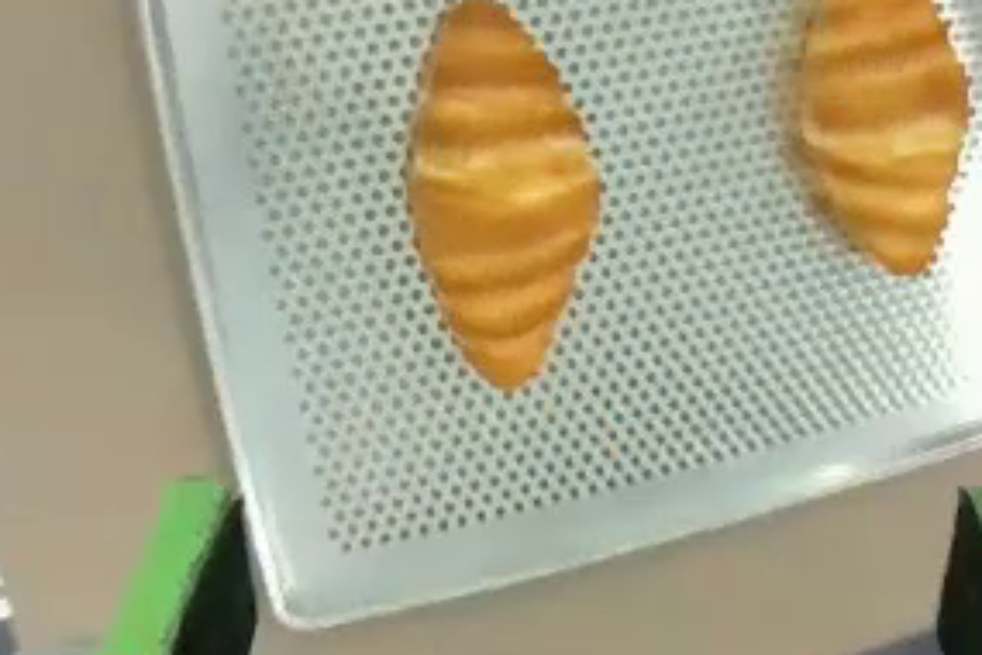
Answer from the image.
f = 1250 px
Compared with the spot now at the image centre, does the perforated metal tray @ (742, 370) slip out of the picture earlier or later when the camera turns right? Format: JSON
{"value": "later"}

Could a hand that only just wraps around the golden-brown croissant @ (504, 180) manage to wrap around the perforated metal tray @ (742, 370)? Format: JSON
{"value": "no"}

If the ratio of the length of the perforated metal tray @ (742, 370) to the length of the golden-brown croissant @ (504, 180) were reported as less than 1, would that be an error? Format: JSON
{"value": "yes"}

